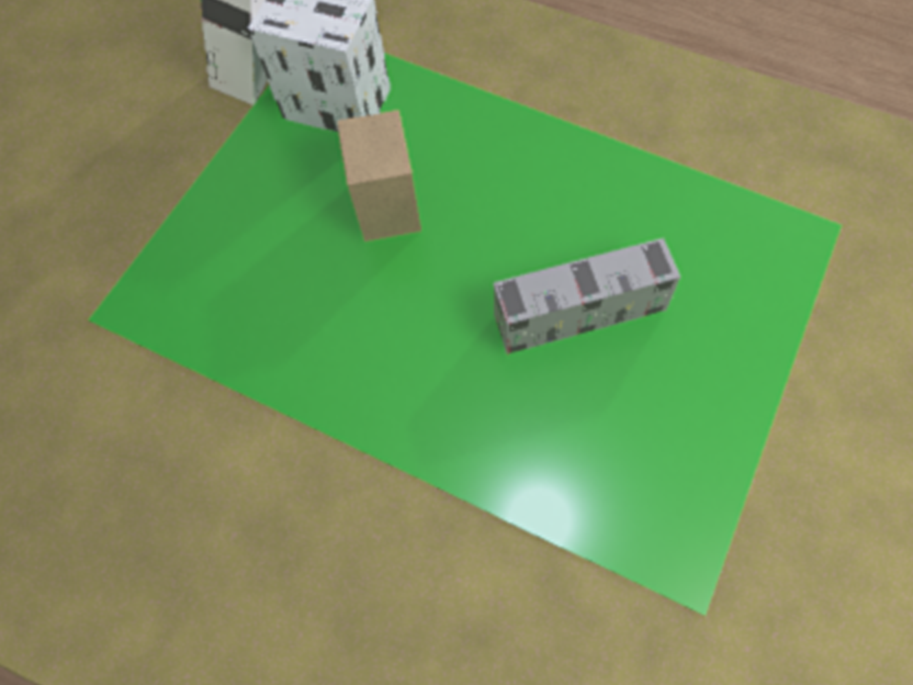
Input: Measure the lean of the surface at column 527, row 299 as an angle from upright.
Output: 90 deg
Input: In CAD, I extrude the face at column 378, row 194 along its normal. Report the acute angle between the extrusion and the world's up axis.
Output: 90 deg
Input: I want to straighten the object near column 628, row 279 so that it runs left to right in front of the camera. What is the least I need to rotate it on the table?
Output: 15 deg
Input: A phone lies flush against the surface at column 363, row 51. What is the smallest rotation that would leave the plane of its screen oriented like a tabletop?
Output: 90 deg
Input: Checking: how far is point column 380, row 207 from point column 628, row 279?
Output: 22 cm
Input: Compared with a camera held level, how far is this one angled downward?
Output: 66 deg
